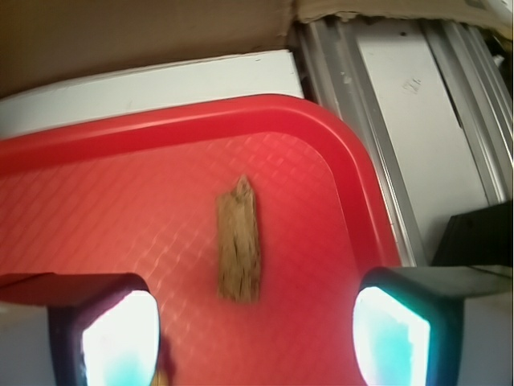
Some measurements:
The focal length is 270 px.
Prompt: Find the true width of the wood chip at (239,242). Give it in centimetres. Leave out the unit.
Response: 2.2

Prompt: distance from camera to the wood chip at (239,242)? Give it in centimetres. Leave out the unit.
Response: 13.4

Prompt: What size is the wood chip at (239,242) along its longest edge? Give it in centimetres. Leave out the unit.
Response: 6.2

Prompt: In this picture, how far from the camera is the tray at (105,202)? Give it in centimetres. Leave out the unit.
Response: 14.7

